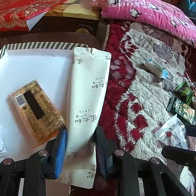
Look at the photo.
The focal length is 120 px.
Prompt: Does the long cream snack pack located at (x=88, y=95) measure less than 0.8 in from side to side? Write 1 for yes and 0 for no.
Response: 0

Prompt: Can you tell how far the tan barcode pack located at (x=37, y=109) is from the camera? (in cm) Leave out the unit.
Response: 18.2

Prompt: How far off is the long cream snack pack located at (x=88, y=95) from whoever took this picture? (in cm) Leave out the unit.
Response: 12.2

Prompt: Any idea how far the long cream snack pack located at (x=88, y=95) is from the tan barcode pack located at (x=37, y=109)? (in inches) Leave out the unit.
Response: 3.9

